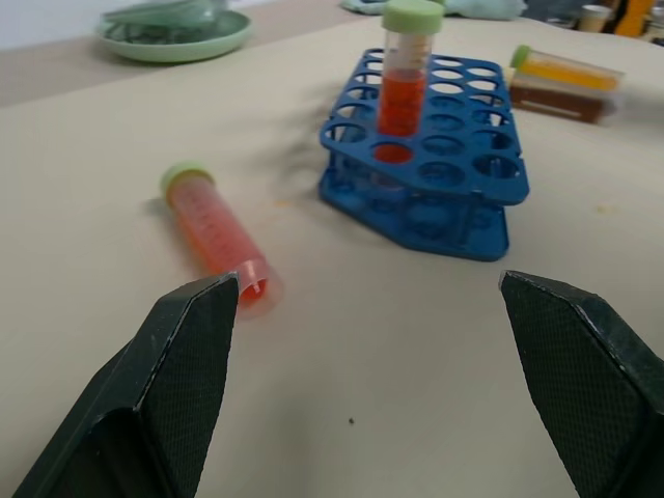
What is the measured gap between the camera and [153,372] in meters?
0.06

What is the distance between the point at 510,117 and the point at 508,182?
8.8 centimetres

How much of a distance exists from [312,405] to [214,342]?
0.301ft

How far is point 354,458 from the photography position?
14.9 centimetres

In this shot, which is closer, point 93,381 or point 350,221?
point 93,381

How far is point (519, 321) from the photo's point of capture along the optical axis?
93 millimetres

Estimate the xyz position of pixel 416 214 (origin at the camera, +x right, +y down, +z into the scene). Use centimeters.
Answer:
(5.3, -2.4, 25.4)

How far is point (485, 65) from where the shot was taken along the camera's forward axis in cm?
36.3

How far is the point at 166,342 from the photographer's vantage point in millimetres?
65

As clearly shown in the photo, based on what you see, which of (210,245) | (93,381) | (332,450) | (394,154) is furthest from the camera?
(394,154)

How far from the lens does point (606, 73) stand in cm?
42.3

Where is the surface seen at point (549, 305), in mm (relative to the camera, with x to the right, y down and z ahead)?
(43, 11, 80)

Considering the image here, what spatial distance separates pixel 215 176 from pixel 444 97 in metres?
0.18

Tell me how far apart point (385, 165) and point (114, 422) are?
0.671ft

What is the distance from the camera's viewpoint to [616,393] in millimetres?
62

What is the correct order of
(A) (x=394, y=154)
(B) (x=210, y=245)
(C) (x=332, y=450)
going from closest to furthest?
(C) (x=332, y=450)
(B) (x=210, y=245)
(A) (x=394, y=154)

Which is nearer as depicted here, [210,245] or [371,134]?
[210,245]

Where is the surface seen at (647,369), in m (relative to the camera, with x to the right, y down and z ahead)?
(0.048, 0.018, 0.061)

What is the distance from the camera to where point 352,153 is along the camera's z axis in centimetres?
24.5

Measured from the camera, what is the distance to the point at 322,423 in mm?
157

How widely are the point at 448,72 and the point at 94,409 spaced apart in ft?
1.32

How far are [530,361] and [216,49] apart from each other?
51.4 cm

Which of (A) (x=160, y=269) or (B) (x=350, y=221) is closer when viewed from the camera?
(A) (x=160, y=269)
